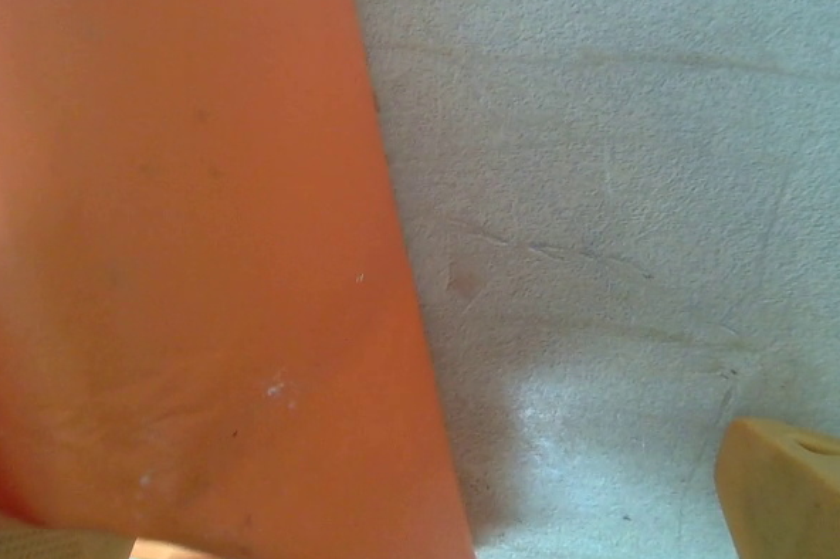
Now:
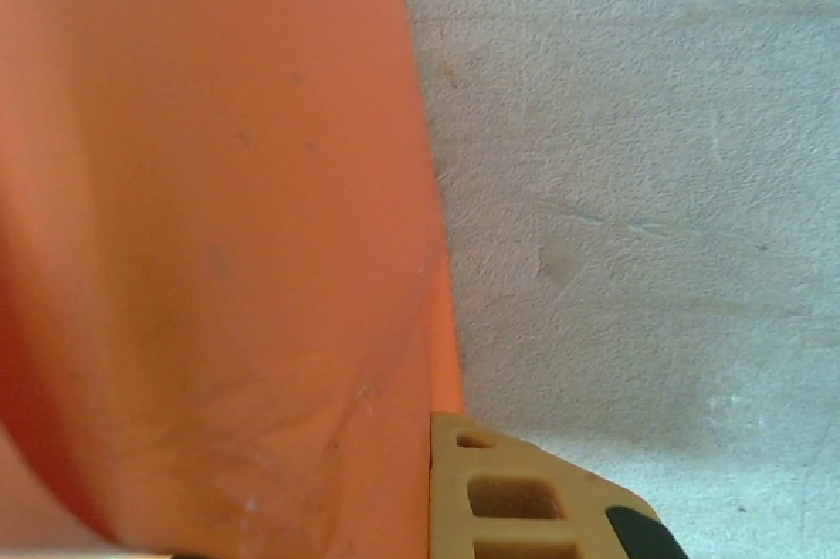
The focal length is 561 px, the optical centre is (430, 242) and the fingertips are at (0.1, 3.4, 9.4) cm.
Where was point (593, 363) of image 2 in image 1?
[496, 373]
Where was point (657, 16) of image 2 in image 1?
[558, 57]
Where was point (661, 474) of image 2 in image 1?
[555, 480]
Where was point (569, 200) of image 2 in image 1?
[477, 221]
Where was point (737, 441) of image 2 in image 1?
[623, 454]
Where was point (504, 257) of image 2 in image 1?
[418, 269]
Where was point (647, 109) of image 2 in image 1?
[548, 142]
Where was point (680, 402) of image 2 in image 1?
[573, 414]
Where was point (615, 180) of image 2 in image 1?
[518, 205]
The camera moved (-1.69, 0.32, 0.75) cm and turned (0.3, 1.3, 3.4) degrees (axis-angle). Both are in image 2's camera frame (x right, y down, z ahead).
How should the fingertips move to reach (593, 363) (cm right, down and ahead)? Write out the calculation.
Same point in image 1: (496, 373)
Lens distortion: small
With the camera's turn undone = (496, 373) rotated by (-0.3, -1.3, -3.4) degrees = (491, 372)
Shift in x = 491 − 593 = -102 px
Pixels from centre = 491 − 430 = 61 px
Depth = (focal length × move right − pixels from centre × move ahead) ÷ shift = (561 × (-1.69) − 61 × 0.75) ÷ (-102) = (-948.09 − 45.75) ÷ (-102) = -993.84 ÷ (-102) = 9.7 cm
Right of the camera = (x − centre x) × depth ÷ focal length = (593 − 430) × 9.7 ÷ 561 = 2.8 cm
Down from the camera = (y − centre y) × depth ÷ focal length = (363 − 242) × 9.7 ÷ 561 = 2.1 cm
From the fingertips = (right, down, depth) − fingertips = (2.8, 2.1, 9.7) − (0.1, 3.4, 9.4) = (2.7, -1.3, 0.3) cm
Between the fingers? maybe
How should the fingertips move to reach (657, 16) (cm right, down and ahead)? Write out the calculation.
Same point in image 1: (558, 57)
Lens distortion: small
With the camera's turn undone = (558, 57) rotated by (-0.3, -1.3, -3.4) degrees = (533, 54)
Shift in x = 533 − 657 = -124 px
Pixels from centre = 533 − 430 = 103 px
Depth = (focal length × move right − pixels from centre × move ahead) ÷ shift = (561 × (-1.69) − 103 × 0.75) ÷ (-124) = (-948.09 − 77.25) ÷ (-124) = -1025.34 ÷ (-124) = 8.3 cm
Right of the camera = (x − centre x) × depth ÷ focal length = (657 − 430) × 8.3 ÷ 561 = 3.4 cm
Down from the camera = (y − centre y) × depth ÷ focal length = (16 − 242) × 8.3 ÷ 561 = -3.3 cm
From the fingertips = (right, down, depth) − fingertips = (3.4, -3.3, 8.3) − (0.1, 3.4, 9.4) = (3.3, -6.7, -1.1) cm
Between the fingers? no
